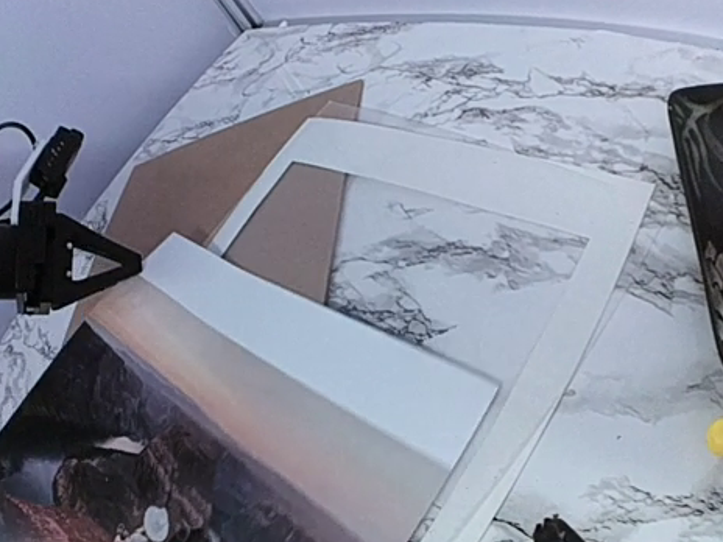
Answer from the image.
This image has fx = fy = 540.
Q1. Compare the depth of the spot at (x=120, y=432) and the spot at (x=91, y=33). Which is farther?
A1. spot at (x=91, y=33)

Q2. The spot at (x=596, y=363) — depth, in inches?
A2. 9.7

Q3. Depth-wise, how much farther is the spot at (x=14, y=358) than the spot at (x=237, y=538), in inches?
A3. 9.6

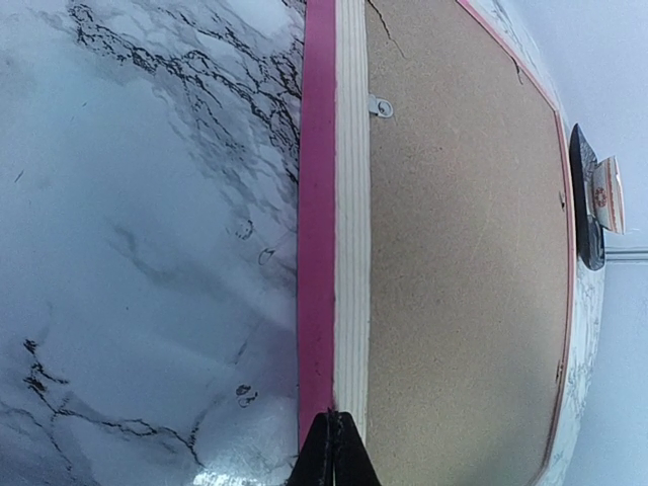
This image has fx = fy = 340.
Q4. Compare the depth of the spot at (x=125, y=220) and the spot at (x=296, y=189). Which is farther?
A4. spot at (x=296, y=189)

Q5. The spot at (x=242, y=157) — depth, in inches?
A5. 3.9

Q6. Depth-wise, how much farther is the spot at (x=586, y=39) than the spot at (x=100, y=335), in inches?
A6. 9.7

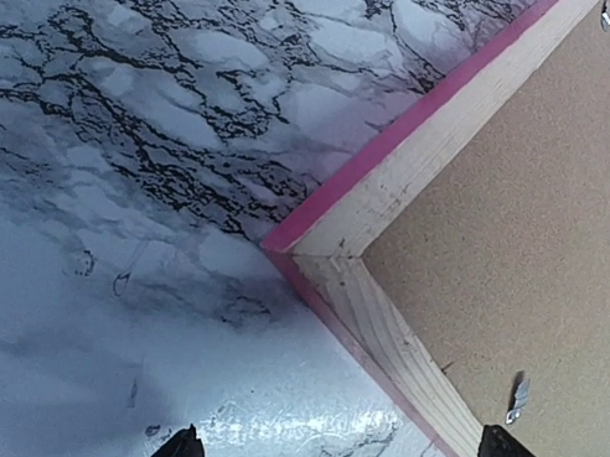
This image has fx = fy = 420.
Q7. Compare the depth of the spot at (x=500, y=278) and the spot at (x=17, y=435). Which is farther?
A7. spot at (x=500, y=278)

Q8. The spot at (x=177, y=304) — depth, in inches?
A8. 4.1

Q9. Depth-wise, how much farther is the spot at (x=403, y=24) than the spot at (x=34, y=112), in inches?
A9. 1.6

